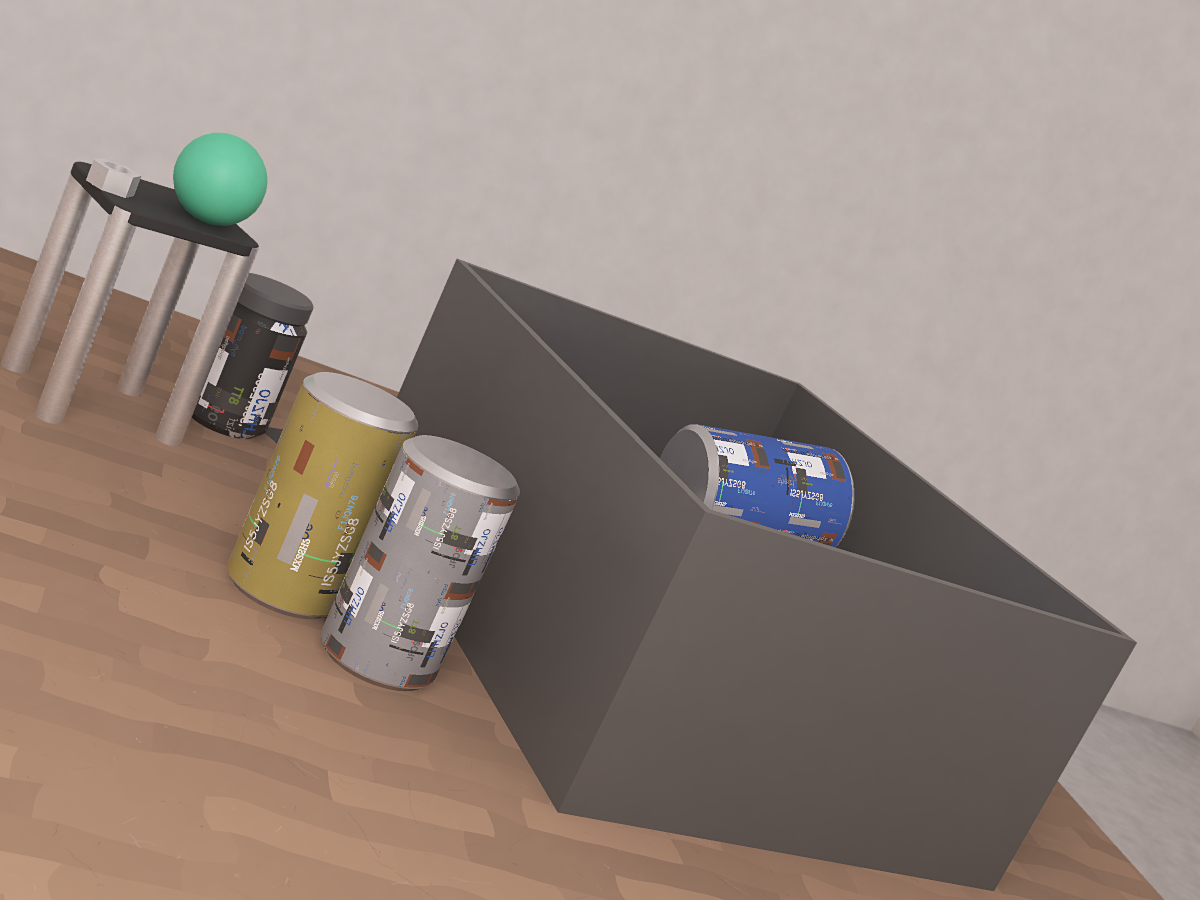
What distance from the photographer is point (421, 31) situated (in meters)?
3.36

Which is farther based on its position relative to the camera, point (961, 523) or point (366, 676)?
point (961, 523)

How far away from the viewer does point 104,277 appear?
95.6 cm

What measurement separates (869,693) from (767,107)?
2992 mm

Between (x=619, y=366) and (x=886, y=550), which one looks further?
(x=619, y=366)

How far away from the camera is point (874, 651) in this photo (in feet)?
2.73

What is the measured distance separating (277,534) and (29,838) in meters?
0.28

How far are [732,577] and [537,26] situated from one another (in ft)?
9.31

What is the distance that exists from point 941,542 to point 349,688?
0.42 meters

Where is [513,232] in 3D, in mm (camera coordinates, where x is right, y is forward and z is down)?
(-193, 3600, -484)

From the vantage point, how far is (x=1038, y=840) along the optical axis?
105.2 cm

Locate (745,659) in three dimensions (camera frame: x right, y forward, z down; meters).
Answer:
(0.072, 0.801, 0.104)

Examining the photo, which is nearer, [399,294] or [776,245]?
[399,294]

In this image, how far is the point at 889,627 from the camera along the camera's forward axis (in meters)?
0.83

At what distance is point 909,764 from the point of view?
2.865 ft

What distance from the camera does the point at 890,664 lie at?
2.751ft

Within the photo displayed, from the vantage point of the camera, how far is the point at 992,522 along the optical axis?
436.3 cm
